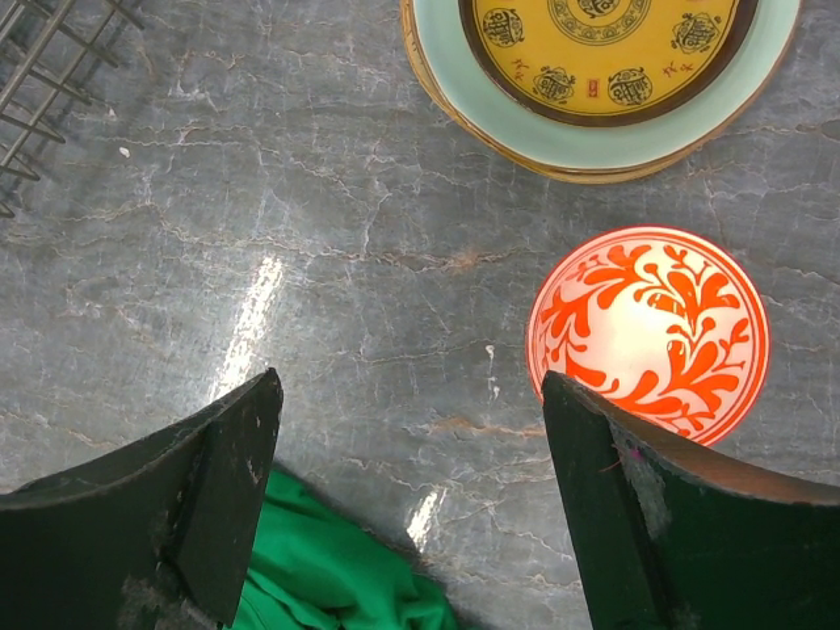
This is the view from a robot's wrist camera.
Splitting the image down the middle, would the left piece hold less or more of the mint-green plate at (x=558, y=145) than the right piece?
less
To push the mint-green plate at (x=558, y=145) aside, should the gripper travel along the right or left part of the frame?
right
